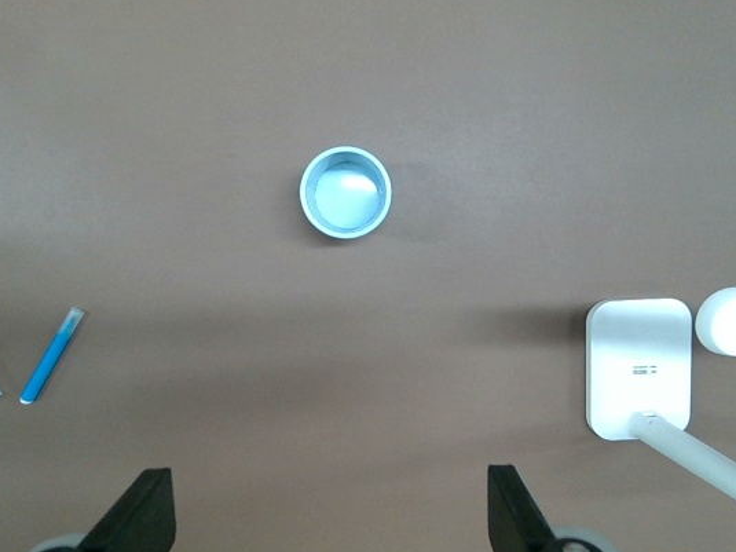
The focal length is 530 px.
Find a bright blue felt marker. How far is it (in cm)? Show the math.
Location: (47, 365)
Edge pixels: (24, 404), (79, 309)
Size in the image = √((79 - 24)² + (404 - 309)²) = 110 px
Actual size ≈ 13.5 cm
Depth = focal length × actual size / size in the image = 530 × 13.5 / 110 = 65.0 cm
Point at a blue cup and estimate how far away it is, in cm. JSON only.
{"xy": [345, 183], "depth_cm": 61.1}
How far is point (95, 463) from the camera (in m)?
0.660
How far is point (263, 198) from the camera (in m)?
0.627
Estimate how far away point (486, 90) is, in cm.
61.2
